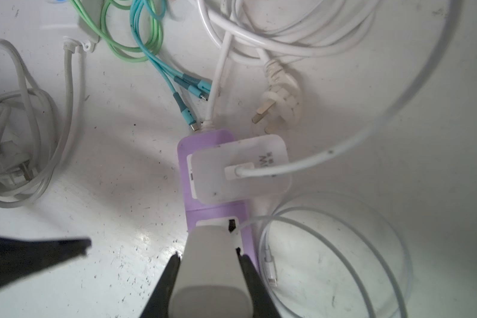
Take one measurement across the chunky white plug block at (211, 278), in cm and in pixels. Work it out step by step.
Real span: about 2.4 cm
Opposite edges: (176, 278), (244, 278)
Span in the image = 244 - 176 = 68 px
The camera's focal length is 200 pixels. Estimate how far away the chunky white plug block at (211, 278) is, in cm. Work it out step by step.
Depth = focal length * real span / span in the image = 200 * 2.4 / 68 = 7.1 cm
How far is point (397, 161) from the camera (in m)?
0.16
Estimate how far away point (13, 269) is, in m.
0.08
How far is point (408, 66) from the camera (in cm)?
16.2
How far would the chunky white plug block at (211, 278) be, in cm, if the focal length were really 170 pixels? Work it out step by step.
Depth = focal length * real span / span in the image = 170 * 2.4 / 68 = 6.0 cm
